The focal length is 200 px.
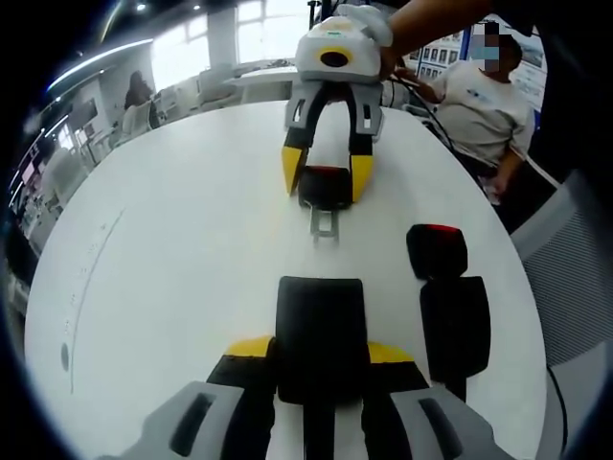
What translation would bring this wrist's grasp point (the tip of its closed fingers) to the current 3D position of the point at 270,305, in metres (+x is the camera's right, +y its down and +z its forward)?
(-0.034, -0.018, 0.024)

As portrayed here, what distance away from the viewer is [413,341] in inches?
4.89

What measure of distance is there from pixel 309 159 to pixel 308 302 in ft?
0.685

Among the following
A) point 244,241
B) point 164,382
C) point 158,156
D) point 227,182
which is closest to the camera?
point 164,382

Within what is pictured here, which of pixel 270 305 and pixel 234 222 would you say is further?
pixel 234 222

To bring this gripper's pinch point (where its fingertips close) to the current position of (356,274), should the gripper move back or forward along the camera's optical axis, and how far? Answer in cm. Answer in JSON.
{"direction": "forward", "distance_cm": 4.1}

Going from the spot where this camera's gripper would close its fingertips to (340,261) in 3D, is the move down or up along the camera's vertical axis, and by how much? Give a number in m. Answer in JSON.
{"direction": "up", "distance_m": 0.048}

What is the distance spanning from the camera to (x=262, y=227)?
0.595ft

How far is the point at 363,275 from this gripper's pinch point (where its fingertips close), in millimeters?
66

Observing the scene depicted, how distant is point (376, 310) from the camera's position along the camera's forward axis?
139 mm

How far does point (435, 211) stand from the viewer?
206 mm

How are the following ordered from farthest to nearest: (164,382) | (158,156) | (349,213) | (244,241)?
(158,156)
(349,213)
(244,241)
(164,382)

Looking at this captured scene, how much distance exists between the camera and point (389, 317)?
5.34 inches

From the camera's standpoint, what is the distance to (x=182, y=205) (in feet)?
0.655

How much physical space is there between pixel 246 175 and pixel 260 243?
0.111 metres

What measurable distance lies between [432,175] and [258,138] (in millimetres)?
286

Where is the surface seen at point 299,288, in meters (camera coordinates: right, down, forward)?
(-0.008, 0.023, 0.116)

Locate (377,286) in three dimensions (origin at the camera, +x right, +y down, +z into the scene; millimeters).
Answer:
(49, 29, 151)

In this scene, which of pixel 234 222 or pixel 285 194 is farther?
pixel 285 194

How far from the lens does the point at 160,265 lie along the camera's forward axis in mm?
152

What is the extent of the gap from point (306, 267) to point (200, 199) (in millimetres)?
151

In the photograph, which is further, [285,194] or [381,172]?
[381,172]

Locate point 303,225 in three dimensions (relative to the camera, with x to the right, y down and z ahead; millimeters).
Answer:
(-10, -21, 184)

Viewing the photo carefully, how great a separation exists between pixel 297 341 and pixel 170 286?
124 mm

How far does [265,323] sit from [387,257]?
4.39 inches

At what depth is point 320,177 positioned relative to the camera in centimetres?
19.4

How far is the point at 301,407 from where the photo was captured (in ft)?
0.319
